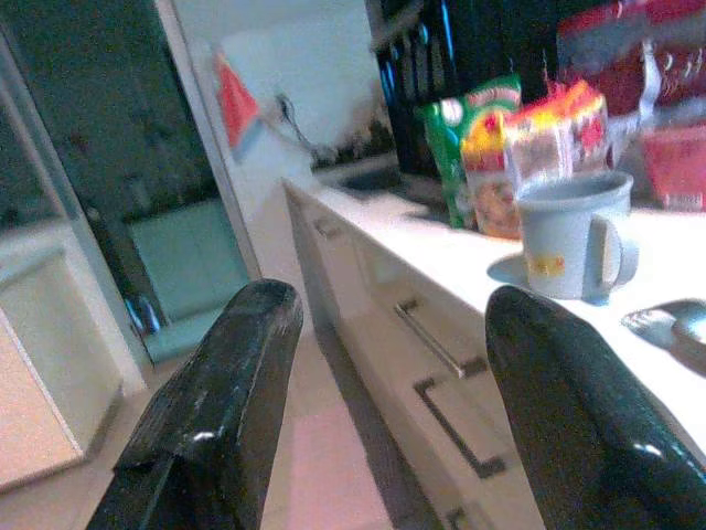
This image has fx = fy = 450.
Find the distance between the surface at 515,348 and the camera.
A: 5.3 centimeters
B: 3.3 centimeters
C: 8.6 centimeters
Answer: C
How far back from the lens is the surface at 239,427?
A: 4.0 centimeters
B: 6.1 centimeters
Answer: B
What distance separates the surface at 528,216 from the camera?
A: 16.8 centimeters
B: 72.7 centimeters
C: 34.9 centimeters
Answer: C
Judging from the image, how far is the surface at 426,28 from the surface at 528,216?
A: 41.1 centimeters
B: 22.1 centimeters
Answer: A
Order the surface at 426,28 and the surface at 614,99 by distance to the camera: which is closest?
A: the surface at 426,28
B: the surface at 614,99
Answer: B
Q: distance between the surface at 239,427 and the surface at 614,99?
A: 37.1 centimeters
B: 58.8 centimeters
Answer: B
